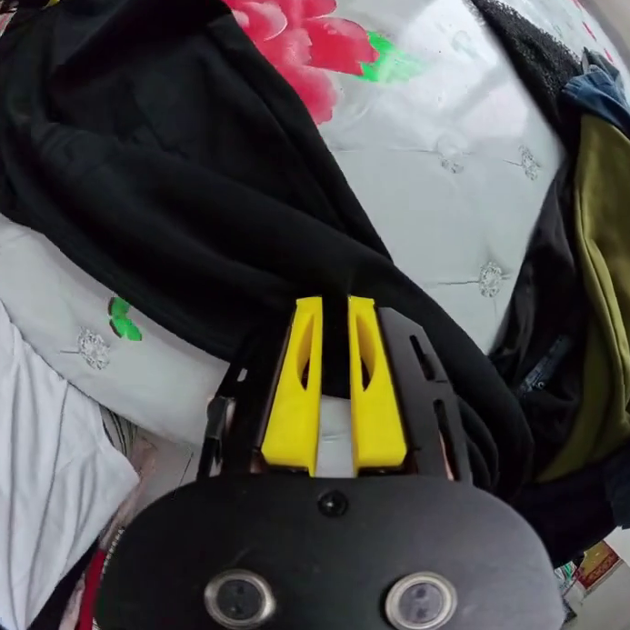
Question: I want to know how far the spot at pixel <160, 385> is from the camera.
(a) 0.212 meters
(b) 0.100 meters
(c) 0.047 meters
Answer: a

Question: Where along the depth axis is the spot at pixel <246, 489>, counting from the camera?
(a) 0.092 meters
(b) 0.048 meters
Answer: b

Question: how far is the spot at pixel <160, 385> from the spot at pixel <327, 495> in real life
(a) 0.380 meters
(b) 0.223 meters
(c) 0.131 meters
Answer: b

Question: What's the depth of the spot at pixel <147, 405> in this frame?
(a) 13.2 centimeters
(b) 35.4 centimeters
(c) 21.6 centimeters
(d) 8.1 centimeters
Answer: c

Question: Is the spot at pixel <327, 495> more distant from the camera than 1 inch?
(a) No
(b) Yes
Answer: b

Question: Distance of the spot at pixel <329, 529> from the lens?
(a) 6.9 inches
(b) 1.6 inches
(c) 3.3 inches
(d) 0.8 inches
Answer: b

